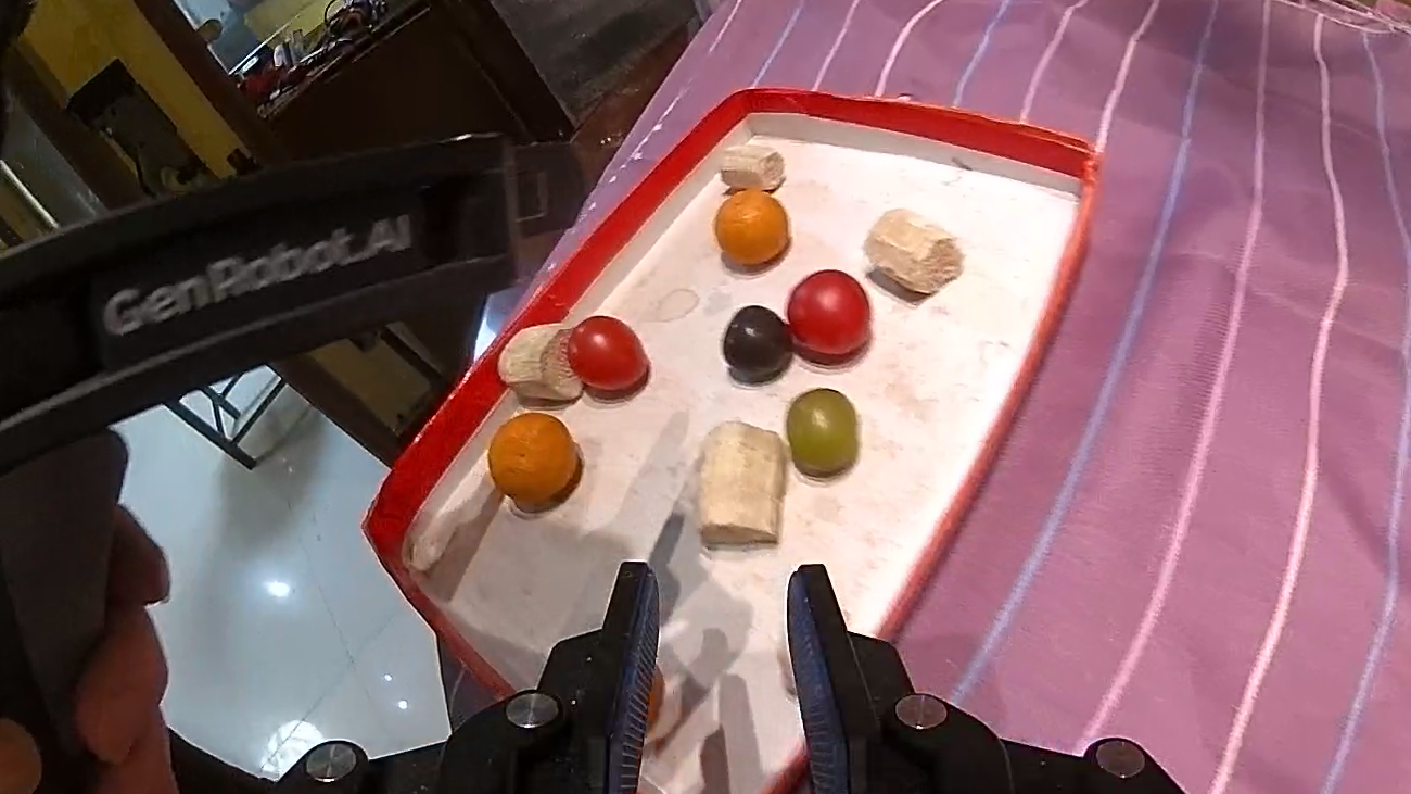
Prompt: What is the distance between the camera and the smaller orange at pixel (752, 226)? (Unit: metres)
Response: Approx. 0.279 m.

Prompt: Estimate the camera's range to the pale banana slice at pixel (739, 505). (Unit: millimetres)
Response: Approx. 206 mm.

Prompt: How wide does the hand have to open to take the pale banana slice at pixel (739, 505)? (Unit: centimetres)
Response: Approx. 2.8 cm.

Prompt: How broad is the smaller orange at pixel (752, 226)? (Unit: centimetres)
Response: Approx. 3.3 cm.

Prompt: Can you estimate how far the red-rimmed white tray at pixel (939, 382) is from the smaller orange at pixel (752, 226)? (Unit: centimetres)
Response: Approx. 10.6 cm.

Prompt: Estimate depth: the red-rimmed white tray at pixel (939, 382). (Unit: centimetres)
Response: Approx. 23.2 cm.

